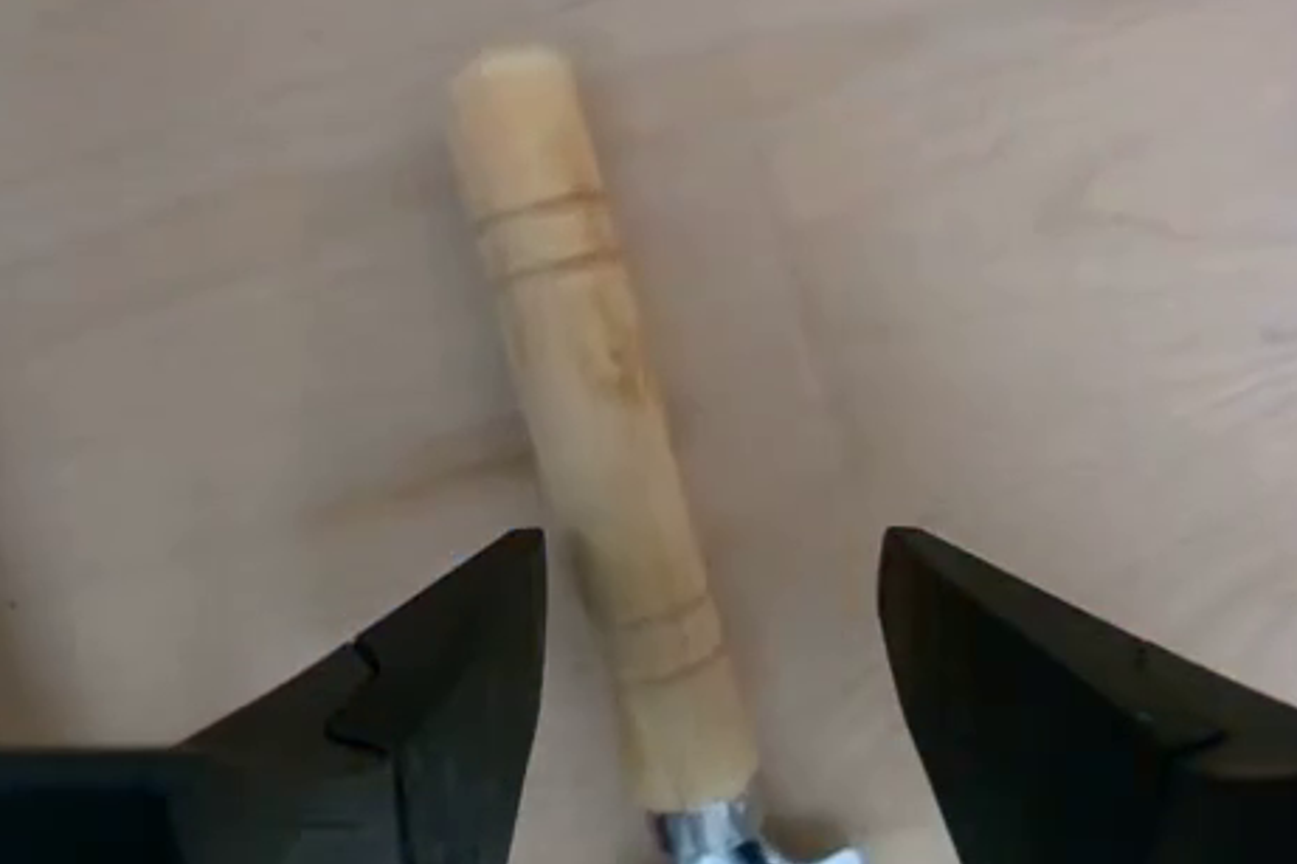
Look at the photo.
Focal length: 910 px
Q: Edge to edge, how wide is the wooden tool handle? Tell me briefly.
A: It's about 1.7 cm across.
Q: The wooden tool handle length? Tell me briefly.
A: Somewhere around 9.9 cm.
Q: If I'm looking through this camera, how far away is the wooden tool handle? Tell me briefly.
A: The wooden tool handle sits about 11.3 cm away.
